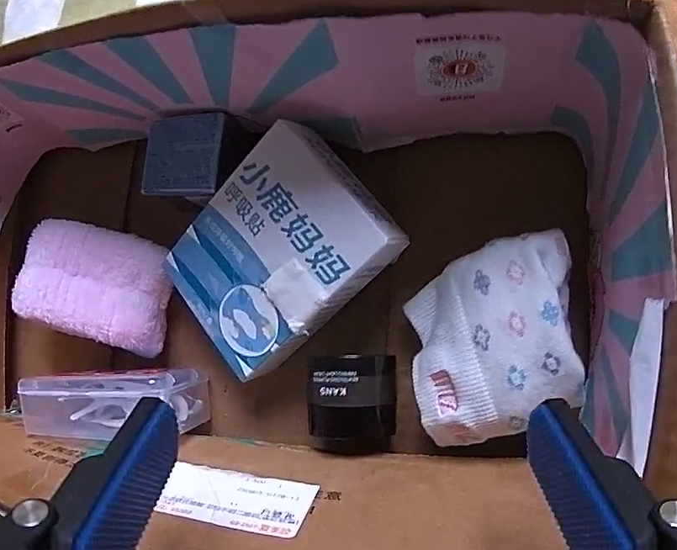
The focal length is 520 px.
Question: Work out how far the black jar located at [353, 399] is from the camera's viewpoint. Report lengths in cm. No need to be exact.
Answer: 19 cm from the camera.

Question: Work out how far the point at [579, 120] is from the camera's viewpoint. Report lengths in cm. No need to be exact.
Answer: 18 cm from the camera.

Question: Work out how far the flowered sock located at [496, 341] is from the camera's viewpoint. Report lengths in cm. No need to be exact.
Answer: 16 cm from the camera.

